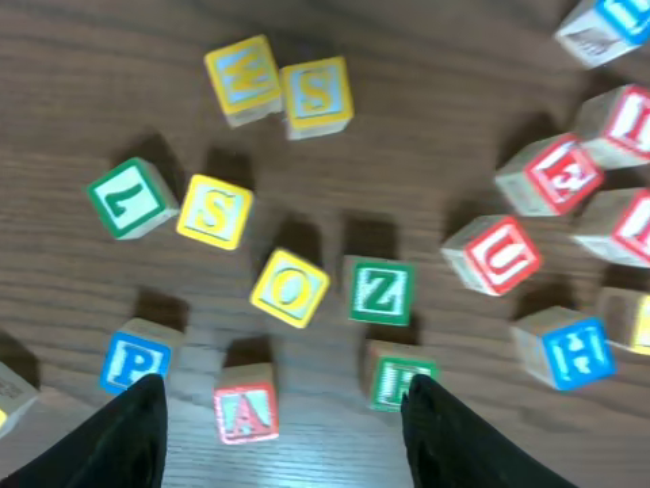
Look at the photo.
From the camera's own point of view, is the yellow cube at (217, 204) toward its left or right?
left
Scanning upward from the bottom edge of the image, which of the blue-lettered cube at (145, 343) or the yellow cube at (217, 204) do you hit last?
the yellow cube
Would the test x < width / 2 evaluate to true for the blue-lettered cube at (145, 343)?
yes
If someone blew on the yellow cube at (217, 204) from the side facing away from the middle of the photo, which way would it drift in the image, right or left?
right
